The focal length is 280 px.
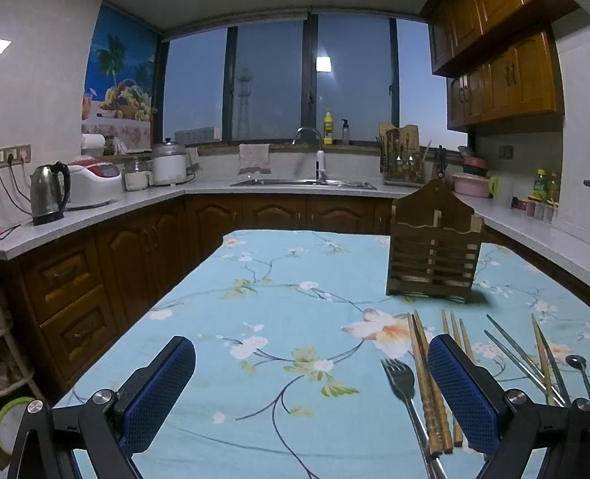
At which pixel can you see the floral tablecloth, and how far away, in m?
[276, 436], 0.185 m

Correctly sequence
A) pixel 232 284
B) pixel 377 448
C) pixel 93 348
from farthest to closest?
pixel 93 348 → pixel 232 284 → pixel 377 448

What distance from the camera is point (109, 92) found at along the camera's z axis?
59.49 inches

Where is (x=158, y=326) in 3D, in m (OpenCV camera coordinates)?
(-0.180, 0.111, 0.330)

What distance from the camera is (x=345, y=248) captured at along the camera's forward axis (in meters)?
0.642

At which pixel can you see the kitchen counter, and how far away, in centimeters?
(92,216), 85.4 centimeters

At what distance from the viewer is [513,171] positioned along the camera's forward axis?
1.333 m

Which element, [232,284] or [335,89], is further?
[335,89]

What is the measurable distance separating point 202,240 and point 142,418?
1.628 m

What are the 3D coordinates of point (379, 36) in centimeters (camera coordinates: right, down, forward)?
(64.8, -165.5, 179.0)

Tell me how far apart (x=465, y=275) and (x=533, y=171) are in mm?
1356

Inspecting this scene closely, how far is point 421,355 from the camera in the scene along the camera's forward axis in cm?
27.6

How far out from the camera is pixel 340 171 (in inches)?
75.41

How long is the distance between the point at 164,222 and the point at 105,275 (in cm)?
50.1

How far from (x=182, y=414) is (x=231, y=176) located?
199.0cm

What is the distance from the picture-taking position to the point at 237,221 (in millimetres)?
1549

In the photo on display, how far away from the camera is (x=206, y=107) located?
6.905 ft

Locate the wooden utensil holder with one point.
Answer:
[434,248]

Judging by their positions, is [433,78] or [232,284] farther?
[433,78]

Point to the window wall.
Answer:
(276, 82)

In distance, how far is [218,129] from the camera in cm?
213.6
